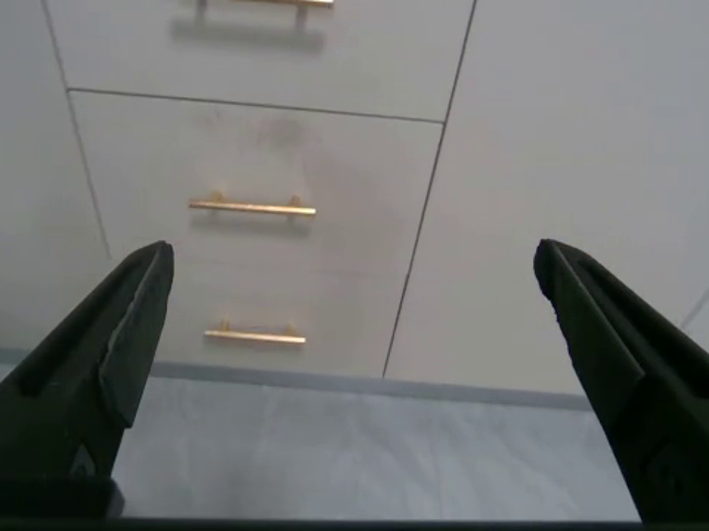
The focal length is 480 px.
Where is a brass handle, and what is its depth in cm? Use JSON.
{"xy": [216, 204], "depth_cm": 58.7}
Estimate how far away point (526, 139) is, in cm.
55.0
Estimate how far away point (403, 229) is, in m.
0.629
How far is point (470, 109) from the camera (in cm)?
52.7
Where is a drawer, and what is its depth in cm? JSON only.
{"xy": [355, 58], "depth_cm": 49.1}
